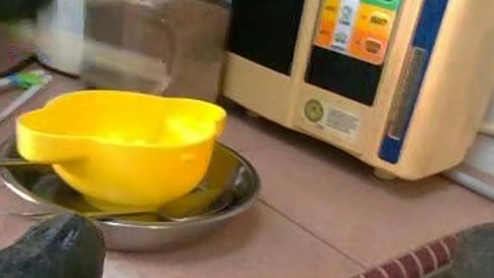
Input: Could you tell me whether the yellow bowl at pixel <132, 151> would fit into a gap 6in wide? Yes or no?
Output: Yes
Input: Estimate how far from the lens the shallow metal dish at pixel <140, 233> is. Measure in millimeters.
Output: Its depth is about 302mm.
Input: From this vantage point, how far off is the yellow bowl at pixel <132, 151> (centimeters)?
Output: Looks like 30.1cm.
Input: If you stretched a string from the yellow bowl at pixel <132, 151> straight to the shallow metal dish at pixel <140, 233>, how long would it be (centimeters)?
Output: Roughly 4.5cm in a straight line.
